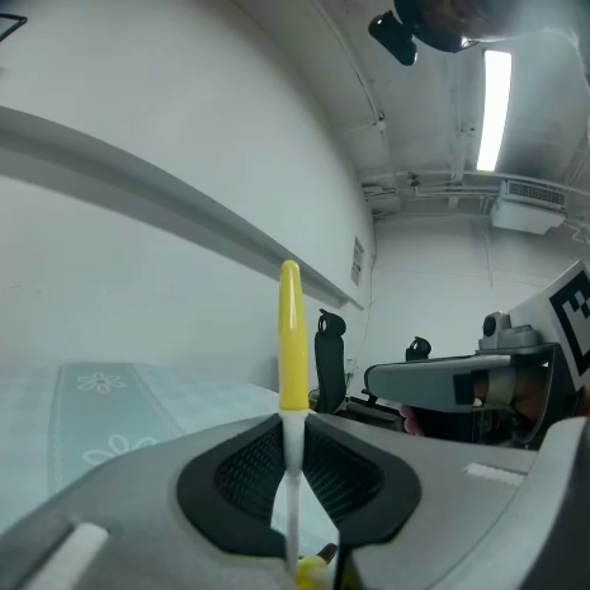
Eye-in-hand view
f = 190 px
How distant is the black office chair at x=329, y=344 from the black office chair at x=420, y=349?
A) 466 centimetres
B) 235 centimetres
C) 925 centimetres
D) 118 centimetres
D

